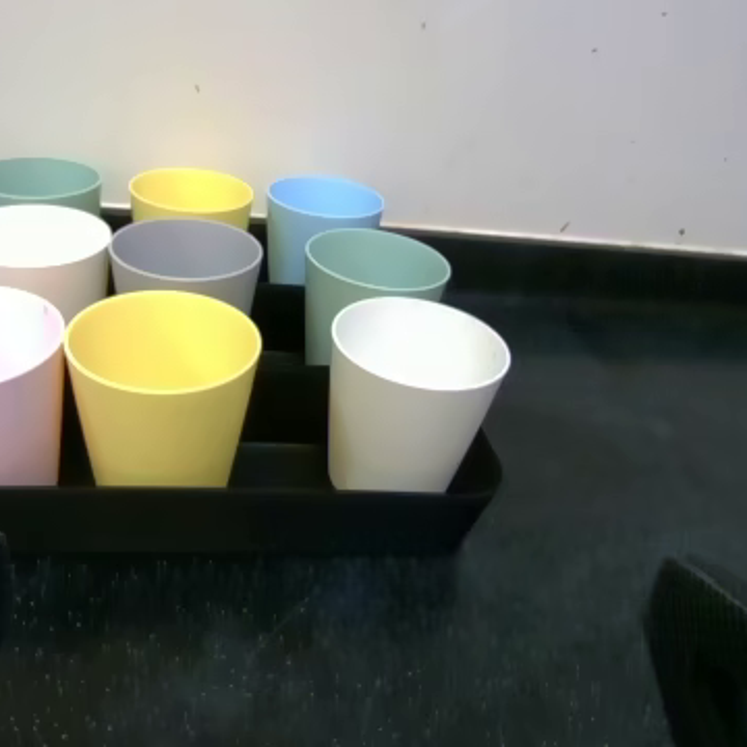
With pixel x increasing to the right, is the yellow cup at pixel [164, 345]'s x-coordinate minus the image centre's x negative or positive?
negative

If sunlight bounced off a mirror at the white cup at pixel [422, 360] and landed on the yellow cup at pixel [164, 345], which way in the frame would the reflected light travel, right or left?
left

